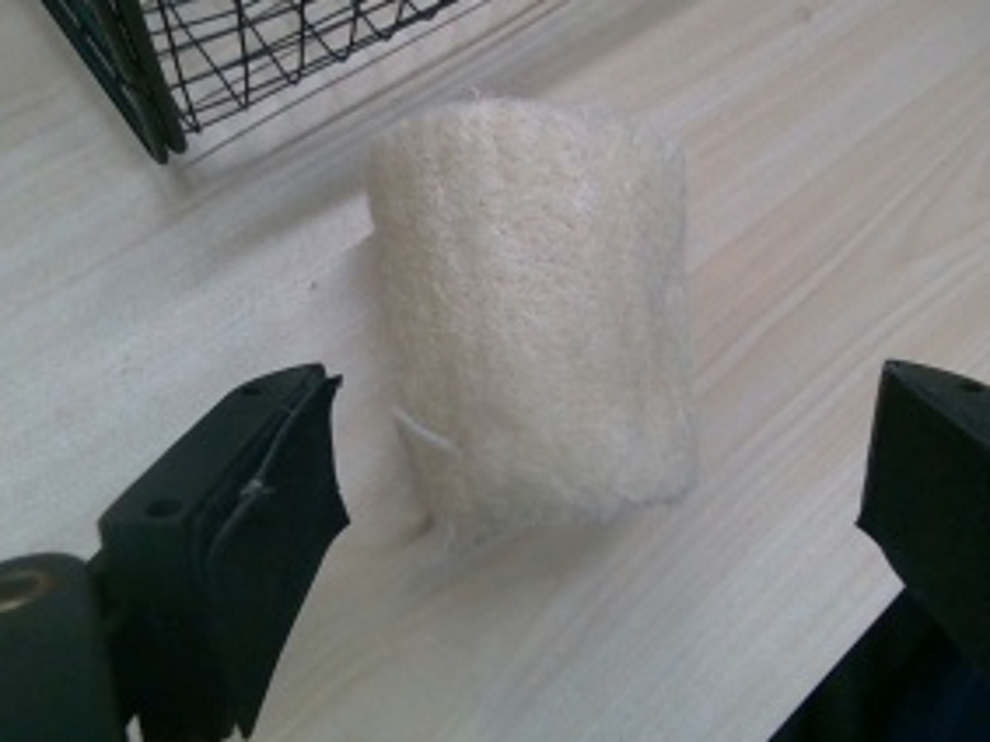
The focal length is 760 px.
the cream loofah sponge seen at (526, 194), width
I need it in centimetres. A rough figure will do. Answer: 6
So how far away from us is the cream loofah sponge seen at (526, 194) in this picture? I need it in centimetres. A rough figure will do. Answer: 13
